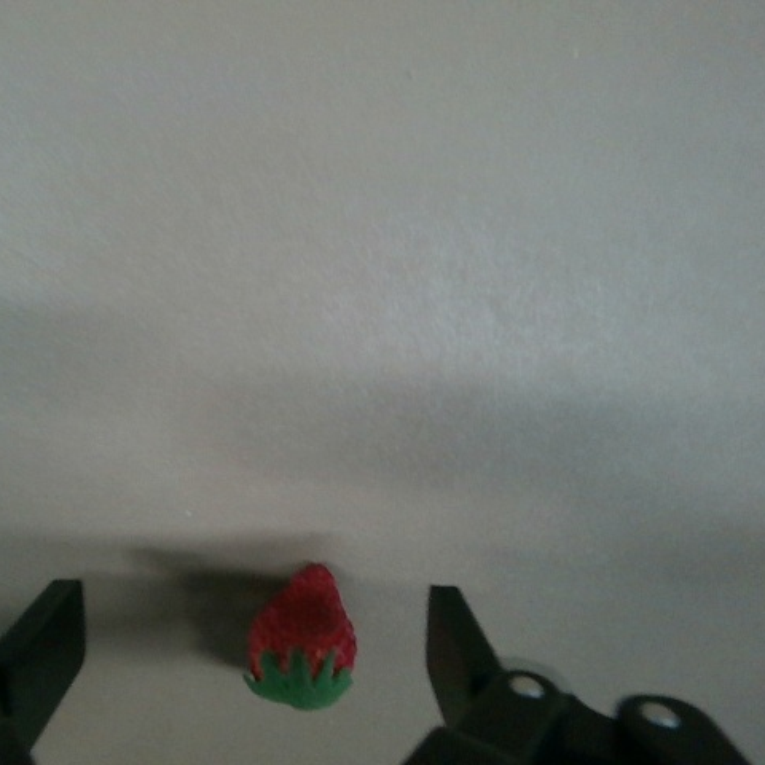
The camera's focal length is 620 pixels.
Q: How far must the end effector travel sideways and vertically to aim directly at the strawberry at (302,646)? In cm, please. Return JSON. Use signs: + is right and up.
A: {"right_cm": 1.2, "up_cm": -0.4}
